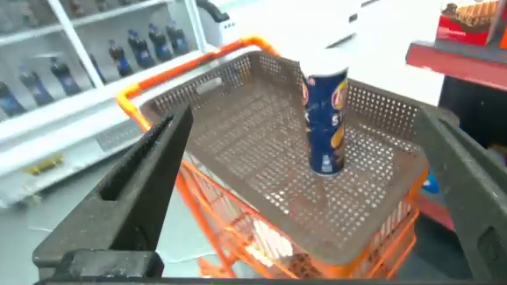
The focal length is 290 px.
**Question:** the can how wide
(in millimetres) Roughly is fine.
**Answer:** 58

